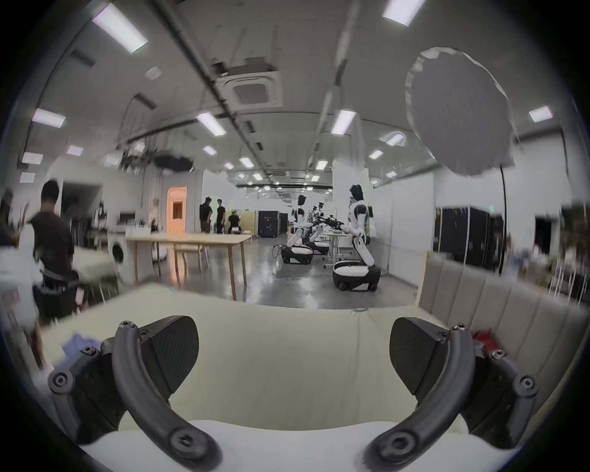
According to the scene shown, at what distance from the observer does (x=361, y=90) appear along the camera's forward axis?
3.69 metres

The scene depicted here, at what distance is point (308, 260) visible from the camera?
3.76 m

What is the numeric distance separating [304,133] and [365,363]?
306.67 inches

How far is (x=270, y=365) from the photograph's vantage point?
523mm

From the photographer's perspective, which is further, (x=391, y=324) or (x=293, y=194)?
(x=293, y=194)

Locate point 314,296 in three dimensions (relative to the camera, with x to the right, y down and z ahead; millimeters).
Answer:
(254, 794, 2194)

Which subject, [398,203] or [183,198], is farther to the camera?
[183,198]

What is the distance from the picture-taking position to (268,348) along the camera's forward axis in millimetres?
624

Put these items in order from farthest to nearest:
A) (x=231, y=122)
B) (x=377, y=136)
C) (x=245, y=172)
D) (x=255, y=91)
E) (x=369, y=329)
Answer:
1. (x=245, y=172)
2. (x=377, y=136)
3. (x=231, y=122)
4. (x=255, y=91)
5. (x=369, y=329)

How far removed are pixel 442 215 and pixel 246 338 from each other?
457.4 cm

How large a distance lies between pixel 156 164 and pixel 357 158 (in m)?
7.41

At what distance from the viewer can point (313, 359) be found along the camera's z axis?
1.858 ft

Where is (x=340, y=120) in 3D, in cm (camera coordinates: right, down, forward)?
(105.2, -269.5, 340.3)

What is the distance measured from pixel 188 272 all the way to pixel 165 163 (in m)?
5.03

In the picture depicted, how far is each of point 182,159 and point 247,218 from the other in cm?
370.8

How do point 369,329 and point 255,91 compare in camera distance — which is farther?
point 255,91

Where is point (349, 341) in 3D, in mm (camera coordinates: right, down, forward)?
(249, 481, 681)

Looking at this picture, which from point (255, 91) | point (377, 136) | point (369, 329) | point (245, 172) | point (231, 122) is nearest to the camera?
point (369, 329)

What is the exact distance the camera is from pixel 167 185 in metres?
6.15

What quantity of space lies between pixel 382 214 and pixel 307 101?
435.0cm

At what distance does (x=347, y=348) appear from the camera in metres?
0.63

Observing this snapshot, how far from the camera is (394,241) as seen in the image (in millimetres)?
2850

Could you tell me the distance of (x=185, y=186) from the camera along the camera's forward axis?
6148mm
